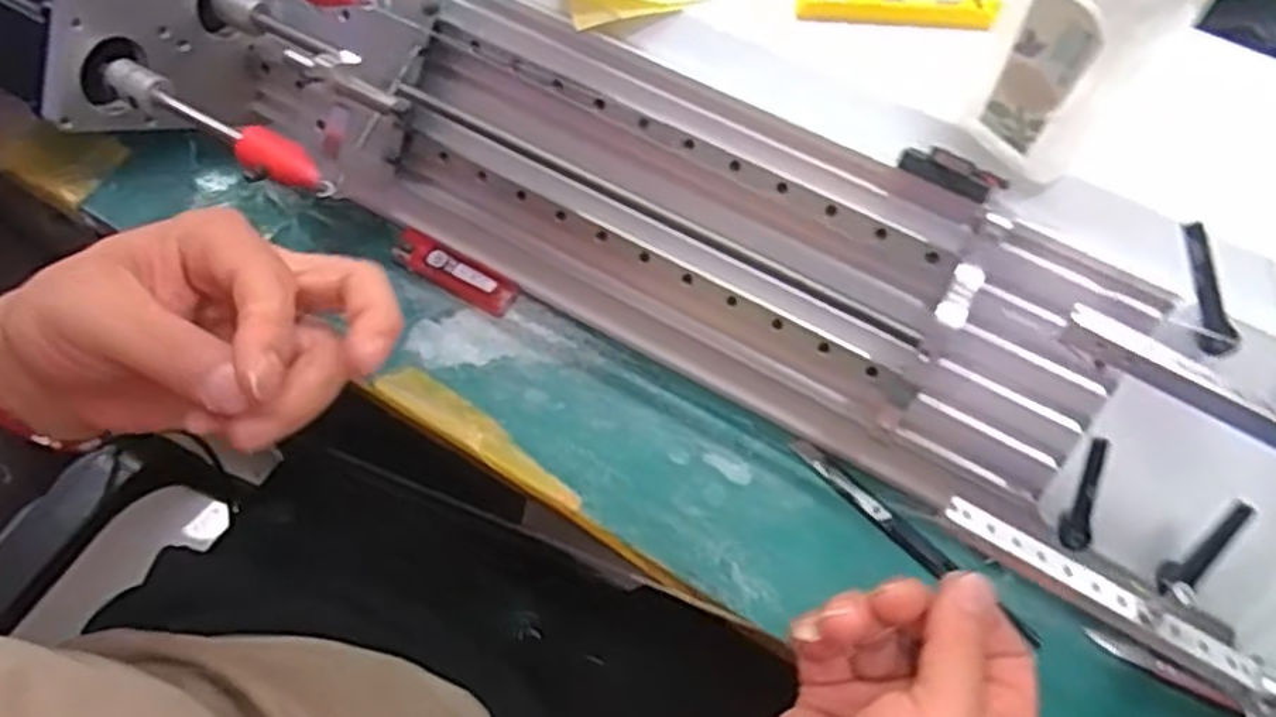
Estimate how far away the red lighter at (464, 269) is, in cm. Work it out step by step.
Edge pixels: (399, 240), (514, 302)
True span parallel to the image plane ~ 7.7 cm
Span in the image = sqrt((514 - 399)**2 + (302 - 240)**2) = 131 px
Focal length ~ 900 px
Depth = focal length * true span / span in the image = 900 * 7.7 / 131 = 52.9 cm
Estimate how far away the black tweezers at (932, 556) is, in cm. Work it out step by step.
Edge pixels: (793, 442), (1037, 648)
True span parallel to the image plane ~ 16.2 cm
Span in the image = sqrt((1037 - 793)**2 + (648 - 442)**2) = 319 px
Depth = focal length * true span / span in the image = 900 * 16.2 / 319 = 45.7 cm
